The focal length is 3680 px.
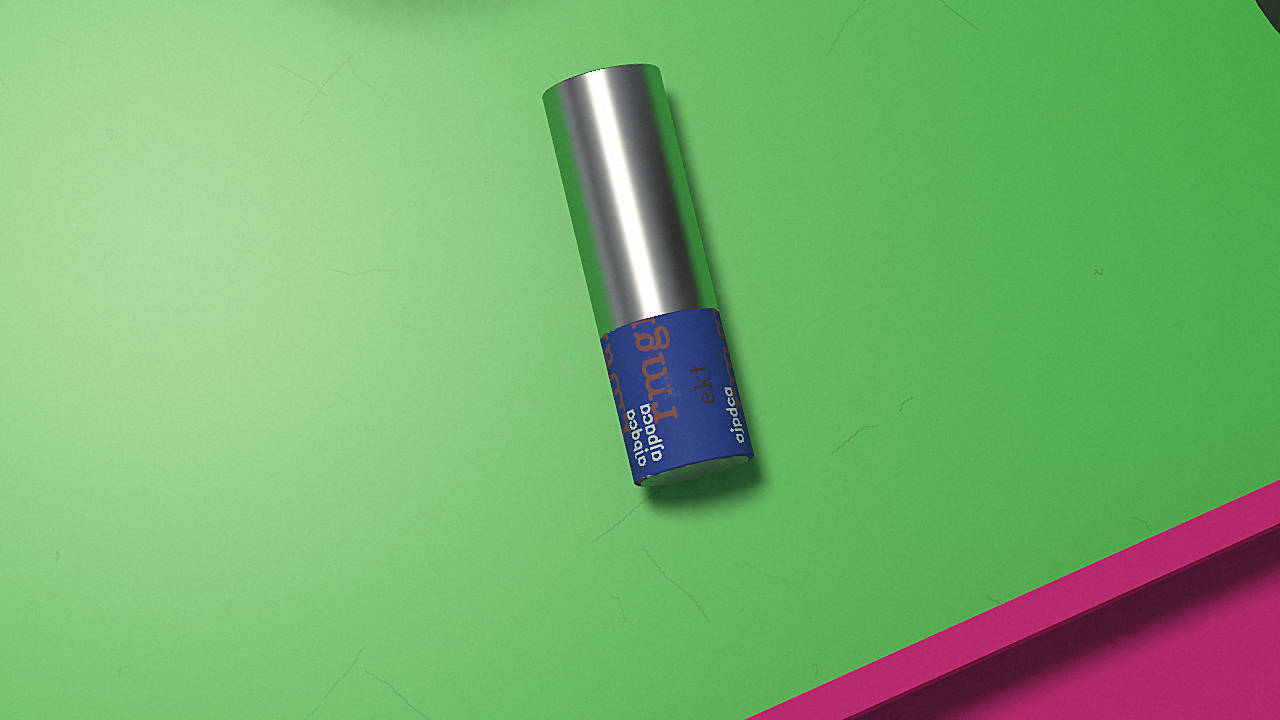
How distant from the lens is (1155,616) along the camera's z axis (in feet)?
2.068

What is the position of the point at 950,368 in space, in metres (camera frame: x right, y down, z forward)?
(0.054, 0.001, 0.640)

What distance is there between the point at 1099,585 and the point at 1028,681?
28mm

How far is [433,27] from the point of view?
65.0 centimetres

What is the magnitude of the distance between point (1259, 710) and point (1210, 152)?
0.098m

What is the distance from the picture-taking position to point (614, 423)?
63.8 centimetres

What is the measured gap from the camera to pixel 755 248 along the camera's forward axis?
2.111 feet

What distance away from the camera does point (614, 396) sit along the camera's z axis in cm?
62.7

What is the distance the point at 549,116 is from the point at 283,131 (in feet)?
0.160

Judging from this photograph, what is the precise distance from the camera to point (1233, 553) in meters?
0.632

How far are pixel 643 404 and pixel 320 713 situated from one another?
0.077 metres

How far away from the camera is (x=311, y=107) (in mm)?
647

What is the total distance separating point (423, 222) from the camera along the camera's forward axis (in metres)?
0.644

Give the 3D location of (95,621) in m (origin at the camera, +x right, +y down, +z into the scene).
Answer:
(-0.094, 0.045, 0.633)
